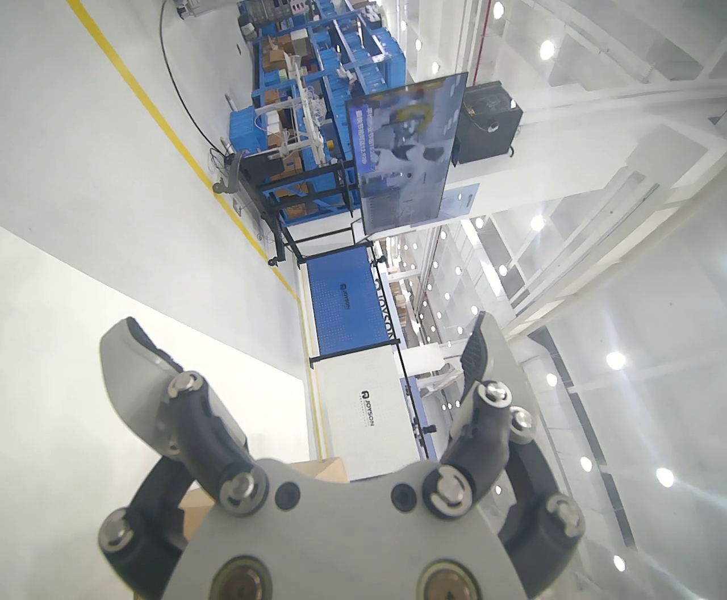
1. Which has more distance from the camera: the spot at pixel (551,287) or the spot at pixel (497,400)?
spot at pixel (551,287)
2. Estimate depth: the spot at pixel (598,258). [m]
3.64
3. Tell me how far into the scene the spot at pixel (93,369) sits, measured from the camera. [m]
0.24
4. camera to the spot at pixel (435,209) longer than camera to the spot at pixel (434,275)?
no
